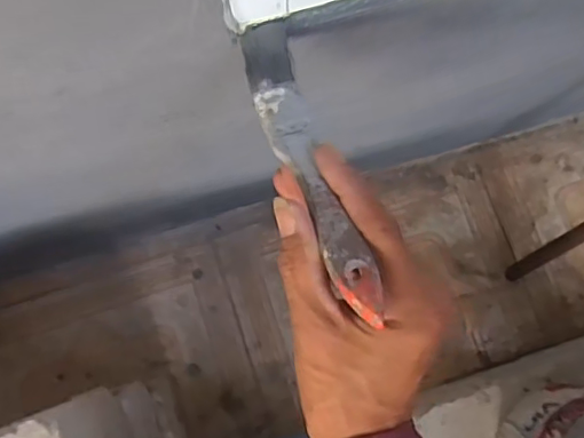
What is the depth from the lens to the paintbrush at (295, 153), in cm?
31.8
